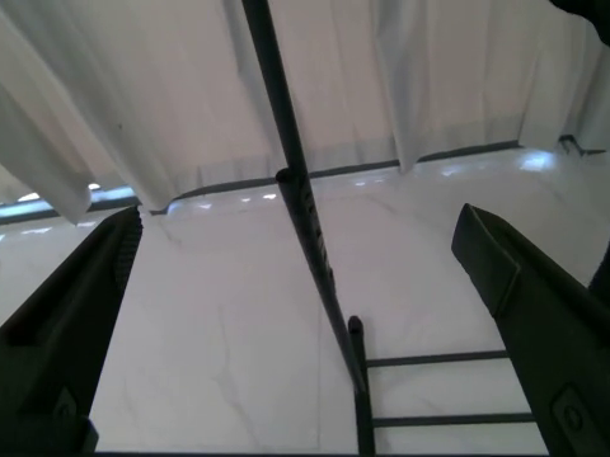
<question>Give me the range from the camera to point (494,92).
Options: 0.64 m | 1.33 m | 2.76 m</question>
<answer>1.33 m</answer>
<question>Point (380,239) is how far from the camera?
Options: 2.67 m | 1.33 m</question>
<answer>1.33 m</answer>
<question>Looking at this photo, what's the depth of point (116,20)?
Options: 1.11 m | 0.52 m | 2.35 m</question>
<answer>1.11 m</answer>
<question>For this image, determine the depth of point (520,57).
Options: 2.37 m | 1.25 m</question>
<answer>1.25 m</answer>
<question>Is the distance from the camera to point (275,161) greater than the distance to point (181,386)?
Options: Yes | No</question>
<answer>Yes</answer>
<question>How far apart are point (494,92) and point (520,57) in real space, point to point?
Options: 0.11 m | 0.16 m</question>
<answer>0.11 m</answer>
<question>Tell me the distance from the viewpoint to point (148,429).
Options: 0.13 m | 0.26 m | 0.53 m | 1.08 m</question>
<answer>1.08 m</answer>
